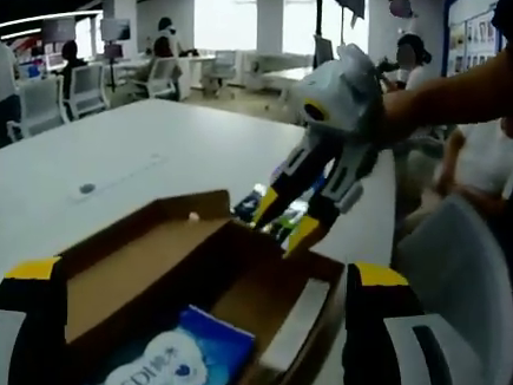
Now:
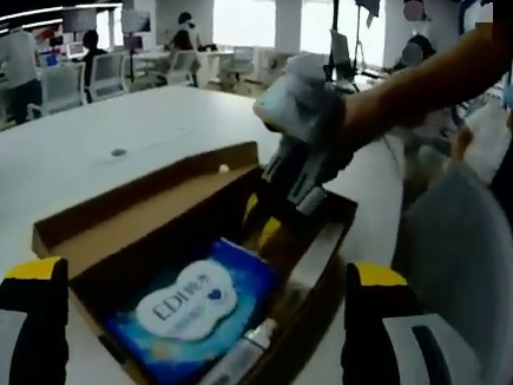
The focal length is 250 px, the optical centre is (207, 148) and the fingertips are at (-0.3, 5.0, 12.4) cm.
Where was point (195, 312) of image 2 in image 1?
out of view
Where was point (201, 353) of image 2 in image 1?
out of view
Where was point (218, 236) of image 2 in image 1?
[187, 304]
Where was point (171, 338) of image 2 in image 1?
out of view
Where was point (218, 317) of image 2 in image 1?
out of view
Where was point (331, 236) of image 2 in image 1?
[316, 298]
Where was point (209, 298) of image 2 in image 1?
[177, 375]
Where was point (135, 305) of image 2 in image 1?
[102, 379]
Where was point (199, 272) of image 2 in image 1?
[167, 344]
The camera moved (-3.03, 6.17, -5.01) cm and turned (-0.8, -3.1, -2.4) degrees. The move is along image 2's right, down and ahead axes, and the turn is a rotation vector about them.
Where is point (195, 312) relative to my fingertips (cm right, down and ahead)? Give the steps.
Same point in image 1: out of view, so can't triangulate
Estimated depth ≈ 20.4 cm
Right of the camera ≈ -1.2 cm
Down from the camera ≈ 15.8 cm
Offset = (right, down, depth) - fingertips = (-1.2, 15.8, 20.4) - (-0.3, 5.0, 12.4) = (-0.9, 10.8, 8.0) cm
Between the fingers? no
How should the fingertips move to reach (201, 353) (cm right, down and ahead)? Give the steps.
Same point in image 1: out of view, so can't triangulate
Estimated depth ≈ 16.4 cm
Right of the camera ≈ -0.6 cm
Down from the camera ≈ 17.9 cm
Offset = (right, down, depth) - fingertips = (-0.6, 17.9, 16.4) - (-0.3, 5.0, 12.4) = (-0.3, 12.9, 4.0) cm
Between the fingers? no
